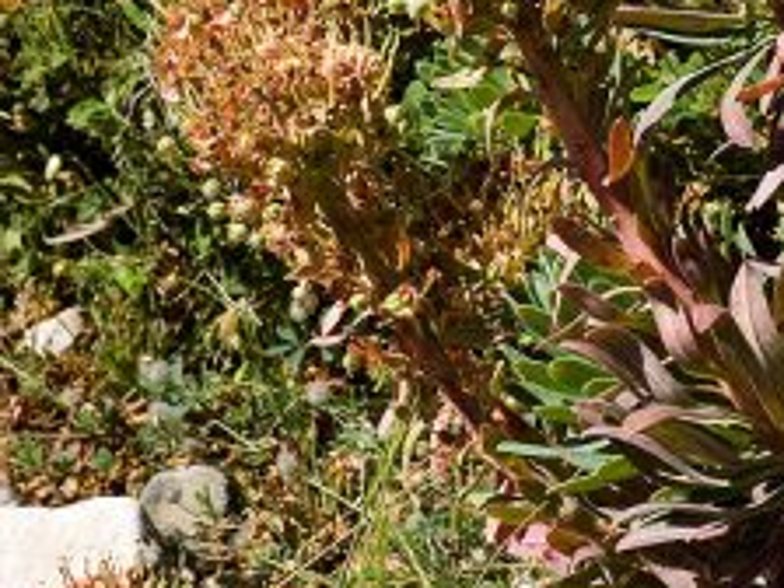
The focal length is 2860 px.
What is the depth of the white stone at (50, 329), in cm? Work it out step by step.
Edges: (23, 345), (83, 317)
Actual span ≈ 11.9 cm
Apparent span = √((83 - 23)² + (345 - 317)²) = 66 px
Depth = focal length × actual span / apparent span = 2860 × 11.9 / 66 = 515.7 cm
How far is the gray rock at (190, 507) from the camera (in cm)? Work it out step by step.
Edges: (139, 504), (230, 504)
Actual span ≈ 14.9 cm
Apparent span = 230 - 139 = 91 px
Depth = focal length × actual span / apparent span = 2860 × 14.9 / 91 = 468.3 cm
